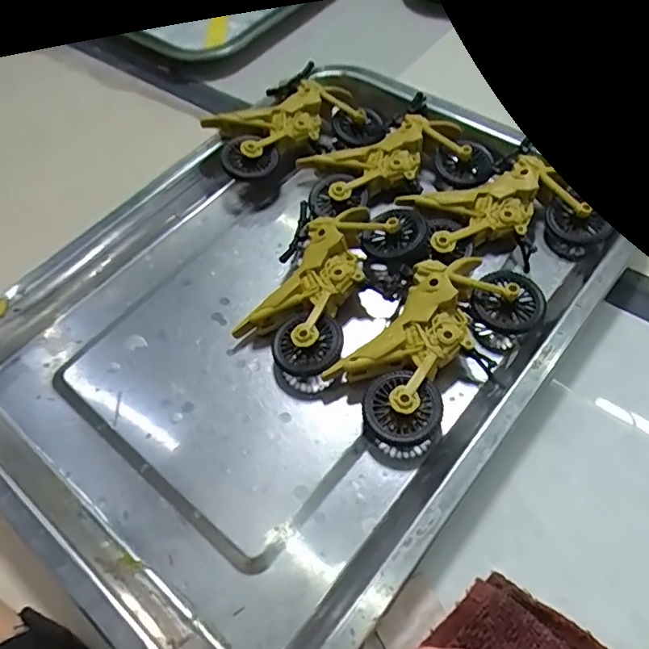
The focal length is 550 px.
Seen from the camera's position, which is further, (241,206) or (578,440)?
(241,206)

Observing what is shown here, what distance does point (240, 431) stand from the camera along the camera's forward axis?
0.905ft

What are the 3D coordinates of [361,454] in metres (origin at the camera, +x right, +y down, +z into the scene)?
(0.018, 0.064, 0.270)

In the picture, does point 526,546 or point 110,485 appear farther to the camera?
point 110,485

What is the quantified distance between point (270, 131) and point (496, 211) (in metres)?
0.161

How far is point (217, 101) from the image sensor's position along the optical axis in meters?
0.476

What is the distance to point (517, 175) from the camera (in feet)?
1.078

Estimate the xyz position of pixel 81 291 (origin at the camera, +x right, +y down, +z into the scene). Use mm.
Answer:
(-140, -19, 318)

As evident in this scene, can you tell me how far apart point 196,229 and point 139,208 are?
37 mm

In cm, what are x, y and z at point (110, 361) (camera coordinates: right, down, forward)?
(-11.8, 2.0, 30.4)

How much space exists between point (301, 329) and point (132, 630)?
0.490 ft

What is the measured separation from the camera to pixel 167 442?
278 millimetres

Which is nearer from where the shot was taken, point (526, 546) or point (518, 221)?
point (526, 546)

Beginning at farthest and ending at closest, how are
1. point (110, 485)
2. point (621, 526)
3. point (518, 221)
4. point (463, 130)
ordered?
point (463, 130)
point (518, 221)
point (110, 485)
point (621, 526)

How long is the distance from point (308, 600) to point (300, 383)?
103mm

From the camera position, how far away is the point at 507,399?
0.849 feet

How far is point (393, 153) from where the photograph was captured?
0.359m

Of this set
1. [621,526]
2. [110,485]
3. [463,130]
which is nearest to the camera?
[621,526]

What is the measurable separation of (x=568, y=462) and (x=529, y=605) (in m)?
0.072

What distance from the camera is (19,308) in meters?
0.308

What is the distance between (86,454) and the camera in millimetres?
276

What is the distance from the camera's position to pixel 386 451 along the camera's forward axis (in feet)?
0.891

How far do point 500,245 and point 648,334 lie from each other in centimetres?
9.4
